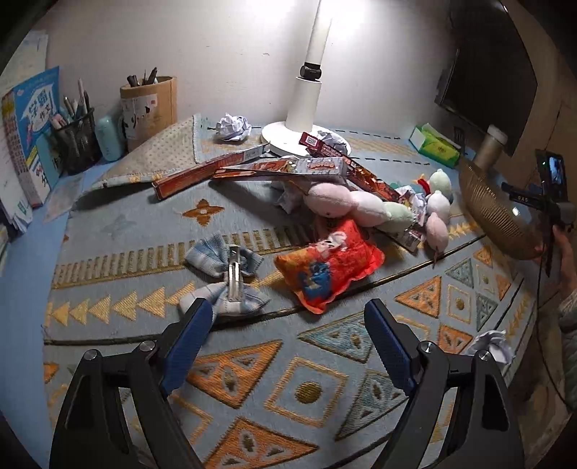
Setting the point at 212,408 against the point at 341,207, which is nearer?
the point at 212,408

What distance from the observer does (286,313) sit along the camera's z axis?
0.164 meters

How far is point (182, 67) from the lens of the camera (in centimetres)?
25.7

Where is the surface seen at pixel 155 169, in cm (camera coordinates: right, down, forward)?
(-16.2, -9.0, 23.3)

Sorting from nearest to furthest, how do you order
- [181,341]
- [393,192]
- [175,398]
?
1. [181,341]
2. [175,398]
3. [393,192]

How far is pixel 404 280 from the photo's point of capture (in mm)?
201

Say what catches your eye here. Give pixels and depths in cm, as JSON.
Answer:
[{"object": "blue checked bow hair clip", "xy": [227, 278], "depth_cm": 16.3}, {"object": "orange snack bag", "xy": [328, 267], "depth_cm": 16.4}, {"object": "patterned mat", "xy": [310, 390], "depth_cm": 12.7}]

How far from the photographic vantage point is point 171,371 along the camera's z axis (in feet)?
0.203

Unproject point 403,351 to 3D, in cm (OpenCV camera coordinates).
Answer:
(4.5, 4.2, 6.9)

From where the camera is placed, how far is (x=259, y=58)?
290 millimetres

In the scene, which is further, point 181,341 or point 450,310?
point 450,310

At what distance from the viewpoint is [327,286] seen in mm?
163

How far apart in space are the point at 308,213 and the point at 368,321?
6.18 inches

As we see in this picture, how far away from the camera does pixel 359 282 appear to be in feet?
0.631

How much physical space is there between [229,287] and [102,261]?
135 millimetres

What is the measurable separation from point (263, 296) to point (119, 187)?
0.239 metres

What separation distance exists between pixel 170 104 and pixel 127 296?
10.58 inches

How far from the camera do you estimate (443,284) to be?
0.675ft
